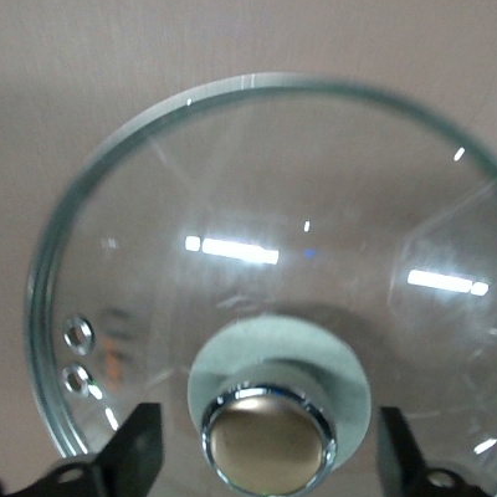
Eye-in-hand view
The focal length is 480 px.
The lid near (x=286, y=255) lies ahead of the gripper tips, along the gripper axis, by 4.7 centimetres.
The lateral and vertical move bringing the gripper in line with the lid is 0.5 centimetres right and 6.0 centimetres up.
